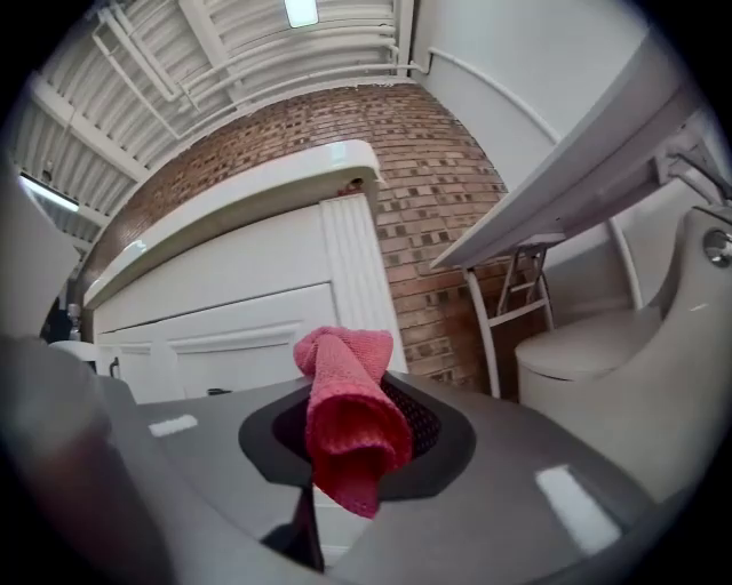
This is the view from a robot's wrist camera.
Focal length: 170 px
What distance separates the spot at (x=286, y=272) from the camera in cm?
Answer: 17.1
Depth estimate for the spot at (x=389, y=305), please. [cm]
Answer: 15.9
I need the depth offset of the spot at (x=474, y=250) relative to the spot at (x=253, y=310), please. [cm]
Answer: 27.2
From the camera, how far is the spot at (x=259, y=281) in cm?
Answer: 17.1
